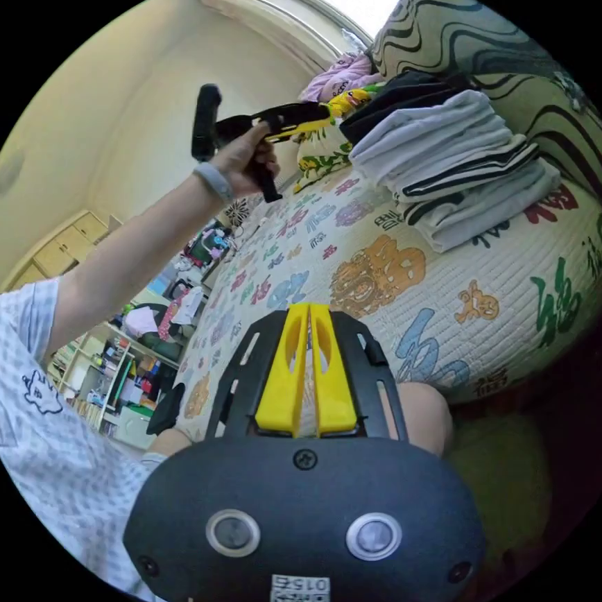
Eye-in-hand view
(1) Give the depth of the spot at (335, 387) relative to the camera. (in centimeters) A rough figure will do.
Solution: Looks like 7 centimeters.
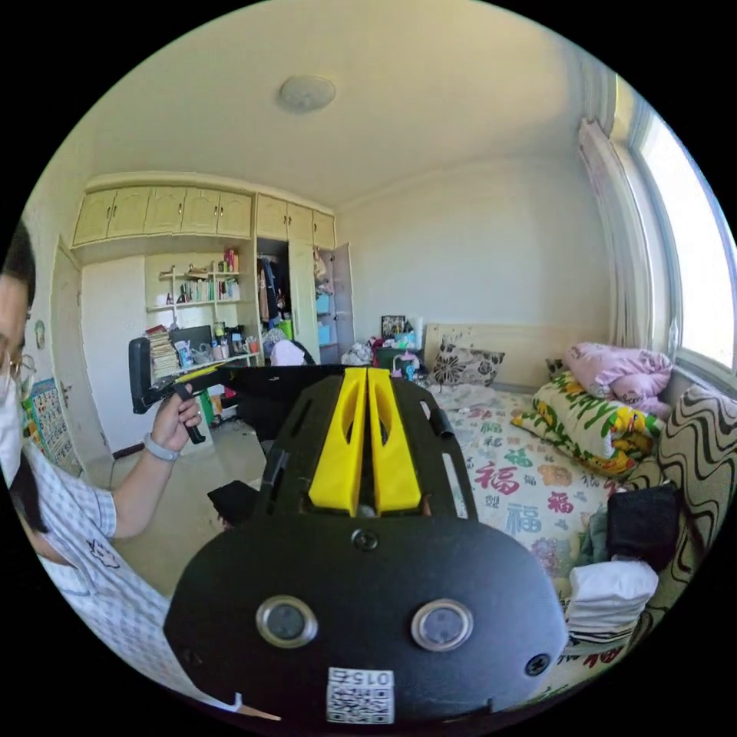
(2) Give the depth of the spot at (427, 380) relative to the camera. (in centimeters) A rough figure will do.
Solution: Looks like 218 centimeters.
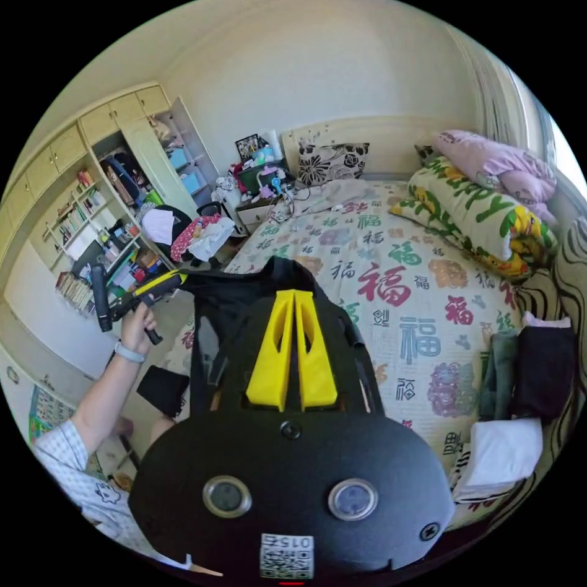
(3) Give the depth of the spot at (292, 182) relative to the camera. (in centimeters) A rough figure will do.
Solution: Looks like 163 centimeters.
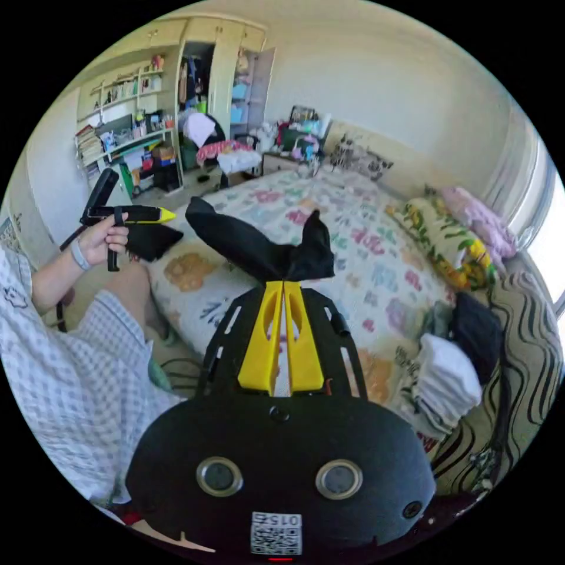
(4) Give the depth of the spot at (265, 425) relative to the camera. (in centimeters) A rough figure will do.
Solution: Looks like 4 centimeters.
